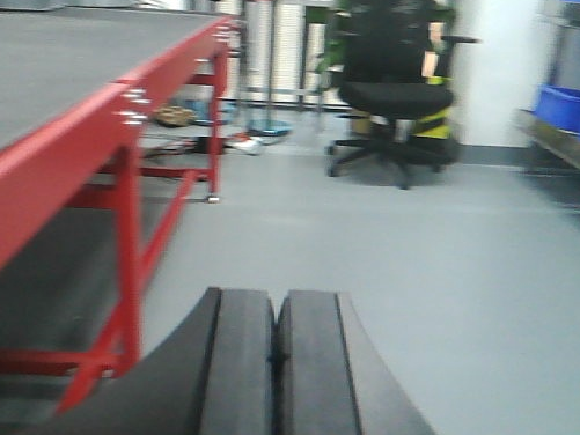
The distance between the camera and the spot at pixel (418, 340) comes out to 170 centimetres.
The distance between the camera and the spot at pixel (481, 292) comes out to 197 centimetres.
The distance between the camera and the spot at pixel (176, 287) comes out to 190 centimetres.
